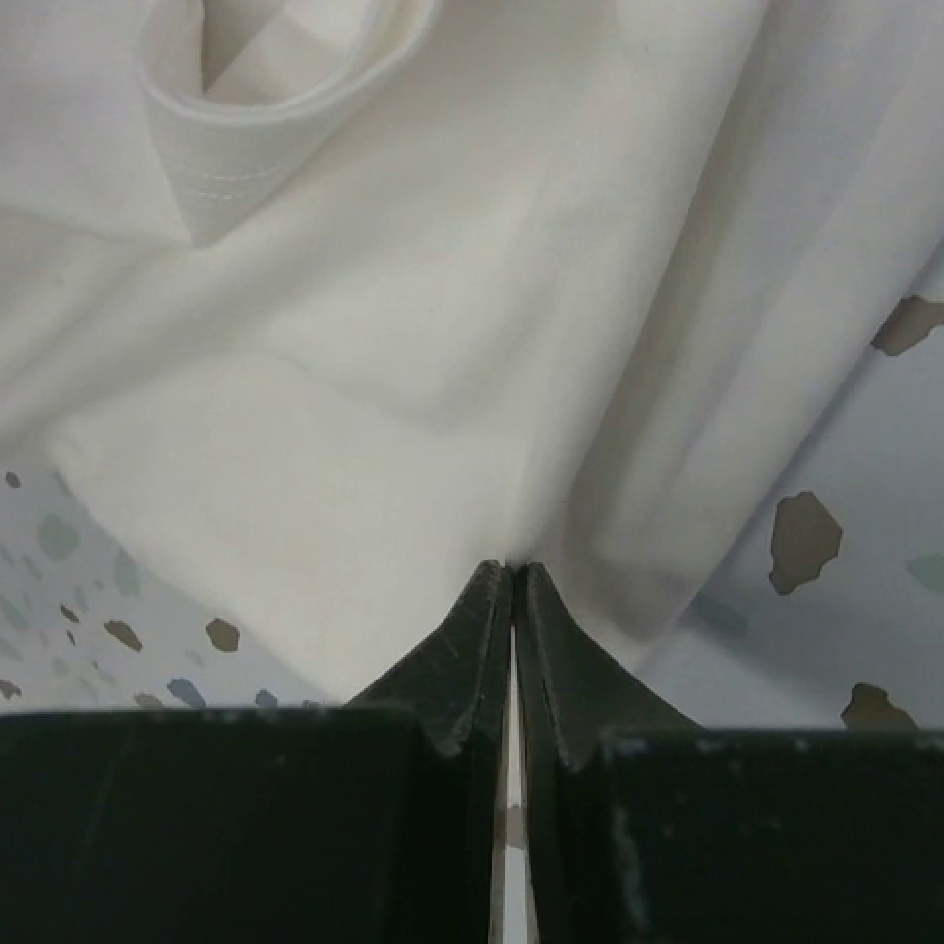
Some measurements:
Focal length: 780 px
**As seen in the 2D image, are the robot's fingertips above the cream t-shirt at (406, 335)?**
No.

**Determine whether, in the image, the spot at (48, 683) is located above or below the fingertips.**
In the image, the spot at (48, 683) is below the fingertips.

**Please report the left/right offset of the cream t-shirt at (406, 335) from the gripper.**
Roughly 2 cm left.

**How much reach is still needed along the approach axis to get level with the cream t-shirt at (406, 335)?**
It's 4 cm.

